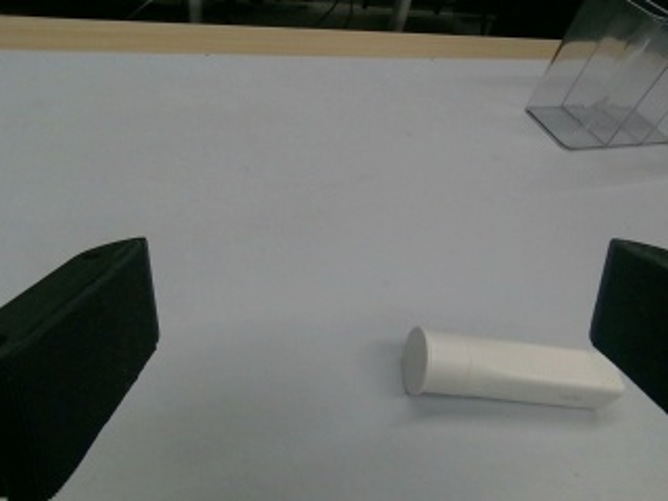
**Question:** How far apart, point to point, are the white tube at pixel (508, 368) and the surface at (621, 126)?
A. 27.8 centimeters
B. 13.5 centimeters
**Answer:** A. 27.8 centimeters

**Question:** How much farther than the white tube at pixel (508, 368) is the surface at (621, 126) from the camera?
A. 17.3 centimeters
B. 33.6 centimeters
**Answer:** A. 17.3 centimeters

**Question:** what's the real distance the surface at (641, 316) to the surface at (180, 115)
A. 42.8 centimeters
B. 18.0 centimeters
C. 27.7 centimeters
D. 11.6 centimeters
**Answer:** C. 27.7 centimeters

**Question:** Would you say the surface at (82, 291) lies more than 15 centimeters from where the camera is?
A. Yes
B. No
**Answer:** B. No

